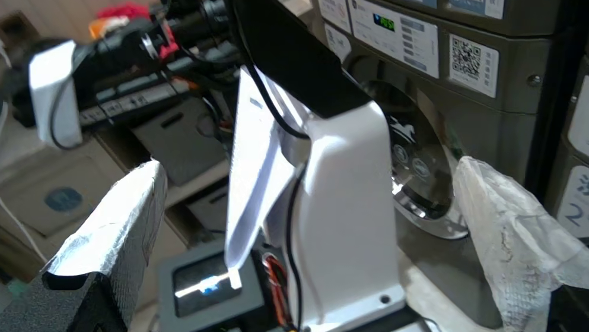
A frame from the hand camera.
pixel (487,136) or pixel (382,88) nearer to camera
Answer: pixel (487,136)
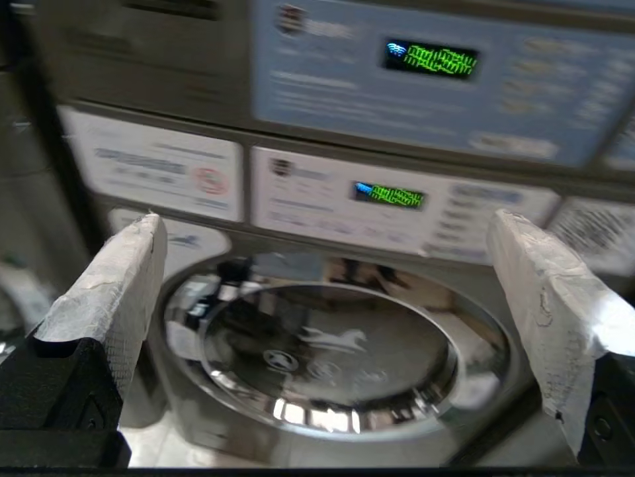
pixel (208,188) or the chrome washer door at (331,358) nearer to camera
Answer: pixel (208,188)
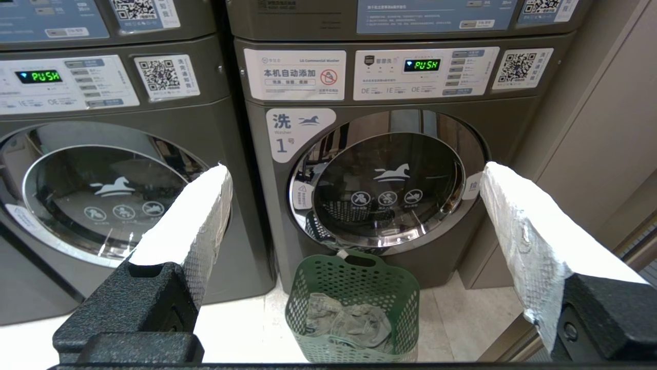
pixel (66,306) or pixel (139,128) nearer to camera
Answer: pixel (139,128)
